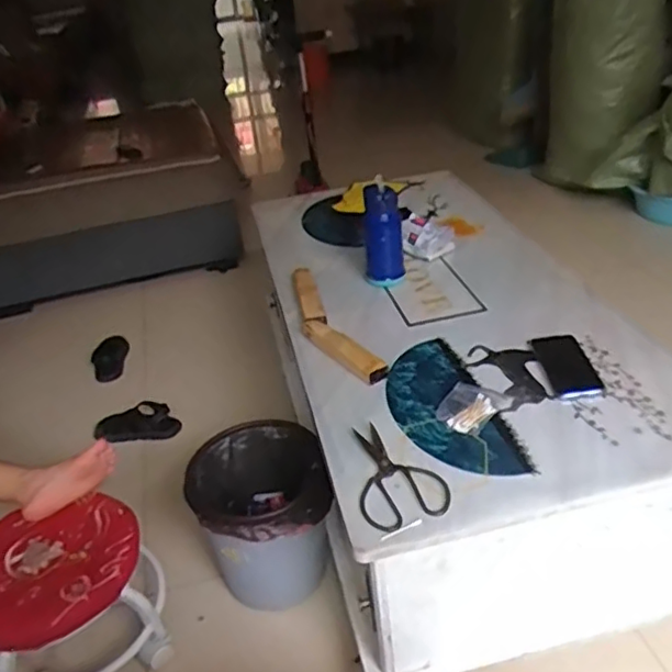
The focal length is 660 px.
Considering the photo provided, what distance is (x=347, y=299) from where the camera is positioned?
1.380m

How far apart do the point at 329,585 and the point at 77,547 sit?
441 mm

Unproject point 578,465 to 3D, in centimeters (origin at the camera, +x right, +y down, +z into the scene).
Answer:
(32.3, 17.2, 87.4)

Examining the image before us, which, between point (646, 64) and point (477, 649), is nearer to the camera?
point (477, 649)

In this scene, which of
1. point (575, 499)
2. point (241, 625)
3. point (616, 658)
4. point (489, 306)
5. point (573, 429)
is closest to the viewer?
point (575, 499)

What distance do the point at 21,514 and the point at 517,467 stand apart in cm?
84.8

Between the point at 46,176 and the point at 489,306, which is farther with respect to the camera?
the point at 46,176

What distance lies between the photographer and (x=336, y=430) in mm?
985

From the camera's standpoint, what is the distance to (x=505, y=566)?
91.4 cm

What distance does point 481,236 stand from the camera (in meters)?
1.560

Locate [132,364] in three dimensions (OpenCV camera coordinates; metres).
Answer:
(-0.616, 0.085, 1.981)

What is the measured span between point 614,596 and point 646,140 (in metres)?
1.794

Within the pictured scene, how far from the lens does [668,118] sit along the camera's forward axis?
2156 millimetres

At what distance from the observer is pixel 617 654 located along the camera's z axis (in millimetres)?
1048

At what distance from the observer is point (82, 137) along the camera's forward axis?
2199 mm

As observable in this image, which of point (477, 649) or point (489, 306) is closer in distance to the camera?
point (477, 649)

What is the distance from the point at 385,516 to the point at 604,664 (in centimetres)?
51.0

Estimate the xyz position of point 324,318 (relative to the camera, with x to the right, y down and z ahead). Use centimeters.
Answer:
(-2.3, -3.3, 127.9)

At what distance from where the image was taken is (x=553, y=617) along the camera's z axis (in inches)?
38.93

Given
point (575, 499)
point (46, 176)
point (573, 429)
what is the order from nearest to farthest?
point (575, 499) < point (573, 429) < point (46, 176)

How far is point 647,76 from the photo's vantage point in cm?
254.8

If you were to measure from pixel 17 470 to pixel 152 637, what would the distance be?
0.372 metres

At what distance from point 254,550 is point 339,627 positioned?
0.629 feet
